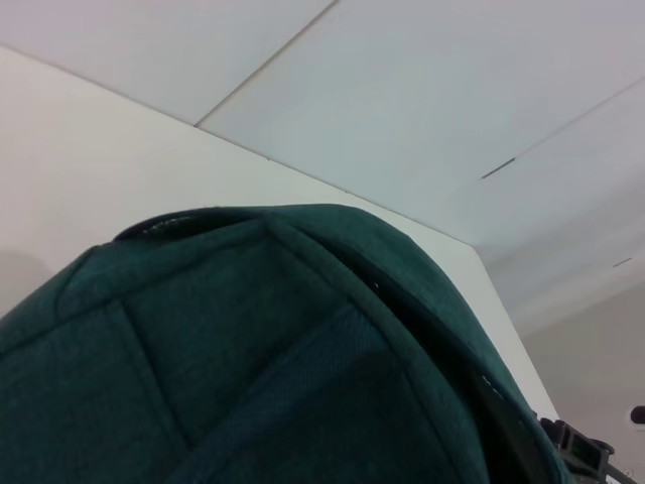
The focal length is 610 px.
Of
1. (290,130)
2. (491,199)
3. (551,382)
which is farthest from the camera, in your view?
(551,382)

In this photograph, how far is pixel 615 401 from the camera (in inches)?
59.18

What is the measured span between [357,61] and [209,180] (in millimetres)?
148

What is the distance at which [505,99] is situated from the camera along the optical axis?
583 millimetres

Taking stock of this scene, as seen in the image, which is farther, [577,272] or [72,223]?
[577,272]

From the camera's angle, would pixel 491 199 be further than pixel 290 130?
Yes

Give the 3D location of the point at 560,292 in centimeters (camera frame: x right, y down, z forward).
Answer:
(51.7, 10.2, 130.7)

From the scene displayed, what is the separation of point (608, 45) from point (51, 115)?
1.527ft

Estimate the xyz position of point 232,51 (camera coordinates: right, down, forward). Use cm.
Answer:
(-5.8, -13.5, 43.0)

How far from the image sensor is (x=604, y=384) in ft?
4.924

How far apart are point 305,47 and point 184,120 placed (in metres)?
0.112

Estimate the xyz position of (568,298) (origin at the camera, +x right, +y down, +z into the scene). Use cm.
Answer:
(56.1, 12.1, 137.4)

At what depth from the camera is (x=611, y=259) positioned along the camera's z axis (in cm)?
118.7

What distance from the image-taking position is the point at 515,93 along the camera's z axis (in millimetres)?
578

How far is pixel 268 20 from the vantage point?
414mm

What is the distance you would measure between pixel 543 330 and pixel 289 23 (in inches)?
51.97

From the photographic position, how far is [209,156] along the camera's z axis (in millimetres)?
496

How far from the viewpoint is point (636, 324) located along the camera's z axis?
4.751 feet

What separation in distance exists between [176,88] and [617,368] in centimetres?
137.7

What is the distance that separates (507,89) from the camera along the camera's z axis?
56.8cm

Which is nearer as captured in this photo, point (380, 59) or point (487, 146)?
point (380, 59)

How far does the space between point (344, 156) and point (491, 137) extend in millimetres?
162

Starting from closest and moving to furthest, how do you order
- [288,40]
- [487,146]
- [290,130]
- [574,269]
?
[288,40]
[290,130]
[487,146]
[574,269]
